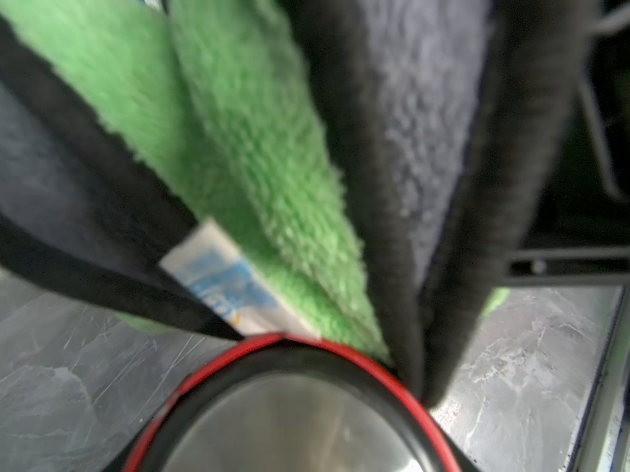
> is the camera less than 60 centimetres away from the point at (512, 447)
Yes.
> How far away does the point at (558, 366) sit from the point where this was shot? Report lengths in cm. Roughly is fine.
31
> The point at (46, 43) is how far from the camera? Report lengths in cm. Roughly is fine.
4
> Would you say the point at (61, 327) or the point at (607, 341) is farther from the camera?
point at (607, 341)
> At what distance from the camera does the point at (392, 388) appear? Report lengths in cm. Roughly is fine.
6
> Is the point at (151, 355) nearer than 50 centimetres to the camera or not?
Yes.
